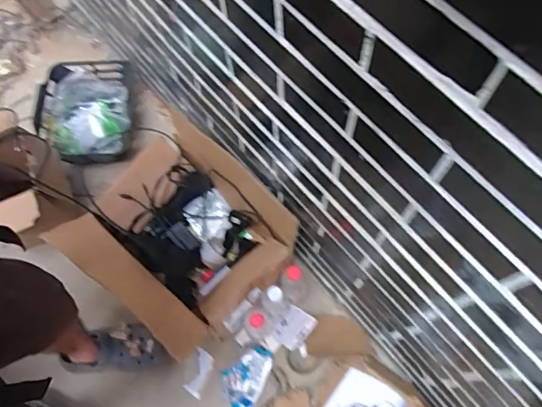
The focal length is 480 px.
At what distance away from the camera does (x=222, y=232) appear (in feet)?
4.254

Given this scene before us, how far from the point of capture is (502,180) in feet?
1.324

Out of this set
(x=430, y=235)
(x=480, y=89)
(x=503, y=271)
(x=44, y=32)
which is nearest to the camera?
(x=480, y=89)

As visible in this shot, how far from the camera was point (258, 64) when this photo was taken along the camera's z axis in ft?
2.153

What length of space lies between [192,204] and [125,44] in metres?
0.470

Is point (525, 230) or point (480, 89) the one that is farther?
point (525, 230)

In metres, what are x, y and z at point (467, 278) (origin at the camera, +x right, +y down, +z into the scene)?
(0.233, 0.089, 0.566)

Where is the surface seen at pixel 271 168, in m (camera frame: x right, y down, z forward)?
(0.002, -0.066, 0.914)

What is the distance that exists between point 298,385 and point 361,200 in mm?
661

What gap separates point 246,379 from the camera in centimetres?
116.1

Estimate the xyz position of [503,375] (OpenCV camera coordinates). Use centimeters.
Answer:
(32.0, 23.6, 65.6)

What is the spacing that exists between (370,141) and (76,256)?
79.2 centimetres

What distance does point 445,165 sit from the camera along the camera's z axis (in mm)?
460

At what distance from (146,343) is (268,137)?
0.647 m

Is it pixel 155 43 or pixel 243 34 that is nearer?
pixel 243 34

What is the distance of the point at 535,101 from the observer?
12.68 inches

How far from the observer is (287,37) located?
1.777 feet

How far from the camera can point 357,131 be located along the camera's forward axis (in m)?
0.558

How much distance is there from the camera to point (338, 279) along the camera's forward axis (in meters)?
1.057

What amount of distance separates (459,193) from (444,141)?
0.222ft

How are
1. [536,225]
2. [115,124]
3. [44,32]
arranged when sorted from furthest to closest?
1. [44,32]
2. [115,124]
3. [536,225]

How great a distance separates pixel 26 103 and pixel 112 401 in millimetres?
840

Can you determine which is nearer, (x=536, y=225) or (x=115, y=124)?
(x=536, y=225)
